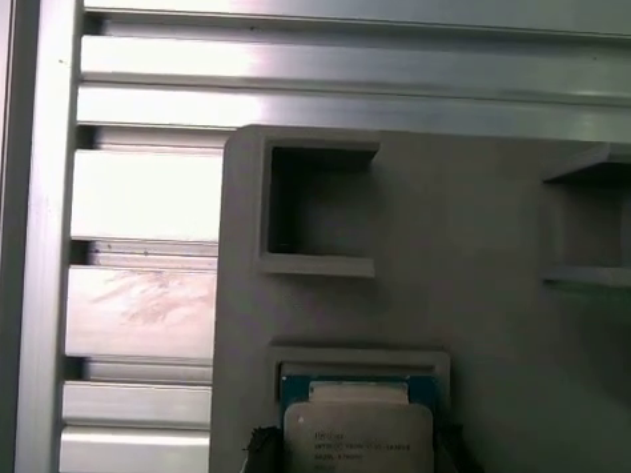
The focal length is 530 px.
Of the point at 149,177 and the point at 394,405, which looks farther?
the point at 149,177

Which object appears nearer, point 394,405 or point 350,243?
point 394,405

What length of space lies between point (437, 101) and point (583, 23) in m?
0.060

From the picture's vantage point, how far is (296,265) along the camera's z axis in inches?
5.40

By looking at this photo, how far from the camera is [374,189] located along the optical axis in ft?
0.579

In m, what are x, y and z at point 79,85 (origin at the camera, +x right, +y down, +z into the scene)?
(-0.082, -0.052, 0.183)

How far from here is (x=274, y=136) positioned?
0.139 metres

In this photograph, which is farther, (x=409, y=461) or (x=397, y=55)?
(x=397, y=55)

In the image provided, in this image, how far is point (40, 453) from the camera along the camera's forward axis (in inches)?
7.09

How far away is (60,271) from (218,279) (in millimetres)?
56

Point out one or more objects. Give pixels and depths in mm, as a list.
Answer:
- grey fixture plate (497, 293): 175 mm

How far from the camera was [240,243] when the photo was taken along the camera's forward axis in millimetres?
176

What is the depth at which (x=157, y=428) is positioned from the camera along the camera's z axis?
0.596ft

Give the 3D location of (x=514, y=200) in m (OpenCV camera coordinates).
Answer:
(0.067, -0.012, 0.176)

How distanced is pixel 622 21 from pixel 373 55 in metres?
0.090

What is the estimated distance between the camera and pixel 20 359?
0.593 ft

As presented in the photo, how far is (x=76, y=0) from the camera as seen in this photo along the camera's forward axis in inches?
7.19

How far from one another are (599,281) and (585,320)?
0.035 m
